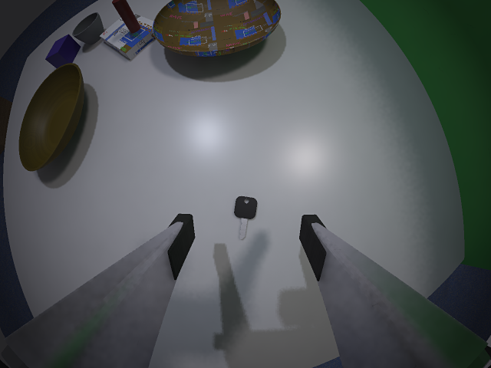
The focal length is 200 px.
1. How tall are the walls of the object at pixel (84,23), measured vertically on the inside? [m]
0.035 meters
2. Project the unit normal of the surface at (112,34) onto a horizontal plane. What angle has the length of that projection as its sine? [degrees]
3 deg
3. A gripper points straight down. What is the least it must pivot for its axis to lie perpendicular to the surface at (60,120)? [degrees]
0 deg
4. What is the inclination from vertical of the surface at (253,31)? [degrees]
63 deg
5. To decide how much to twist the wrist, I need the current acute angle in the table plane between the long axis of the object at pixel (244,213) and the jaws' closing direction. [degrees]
82 deg
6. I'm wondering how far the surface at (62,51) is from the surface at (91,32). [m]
0.061 meters
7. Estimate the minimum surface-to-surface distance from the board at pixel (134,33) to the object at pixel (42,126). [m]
0.059 meters
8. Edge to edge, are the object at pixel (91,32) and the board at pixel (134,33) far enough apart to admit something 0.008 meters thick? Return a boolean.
true
